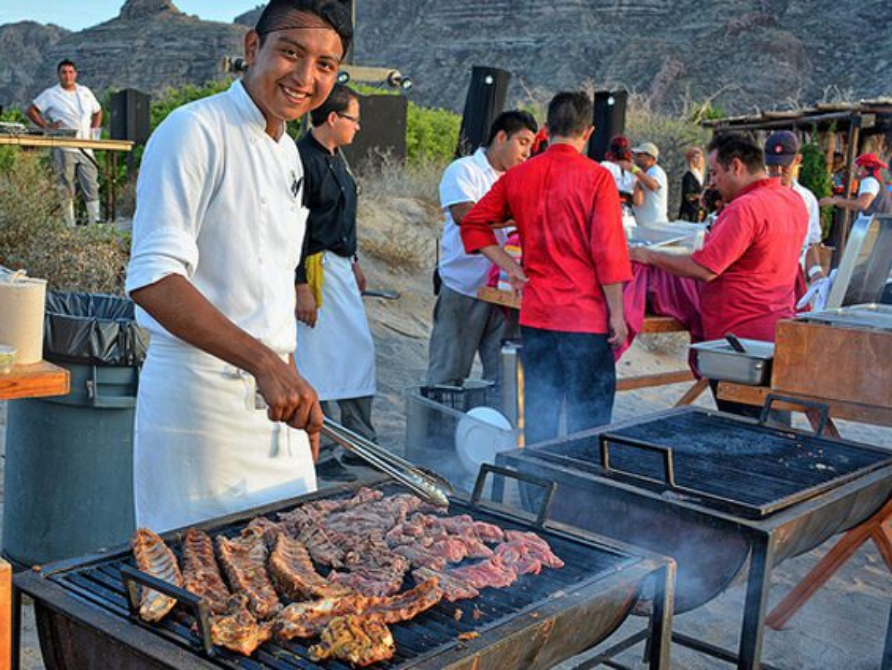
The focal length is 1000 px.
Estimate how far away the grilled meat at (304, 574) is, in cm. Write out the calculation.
Endpoints: (275, 533), (339, 596)
Real size ≈ 19.0 cm
Apparent size = √((339 - 275)² + (596 - 533)²) = 90 px
Depth = focal length · real size / apparent size = 1000 · 19.0 / 90 = 211.1 cm
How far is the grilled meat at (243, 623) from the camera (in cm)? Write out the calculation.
Endpoints: (214, 614), (254, 652)
Real size ≈ 10.3 cm
Apparent size = √((254 - 214)² + (652 - 614)²) = 55 px
Depth = focal length · real size / apparent size = 1000 · 10.3 / 55 = 187.3 cm
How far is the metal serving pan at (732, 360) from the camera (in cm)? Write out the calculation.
Endpoints: (690, 355), (772, 365)
Real size ≈ 36.3 cm
Apparent size = √((772 - 690)² + (365 - 355)²) = 83 px
Depth = focal length · real size / apparent size = 1000 · 36.3 / 83 = 437.3 cm
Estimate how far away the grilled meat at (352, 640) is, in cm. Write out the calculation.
Endpoints: (310, 646), (395, 652)
Real size ≈ 15.7 cm
Apparent size = √((395 - 310)² + (652 - 646)²) = 85 px
Depth = focal length · real size / apparent size = 1000 · 15.7 / 85 = 184.7 cm
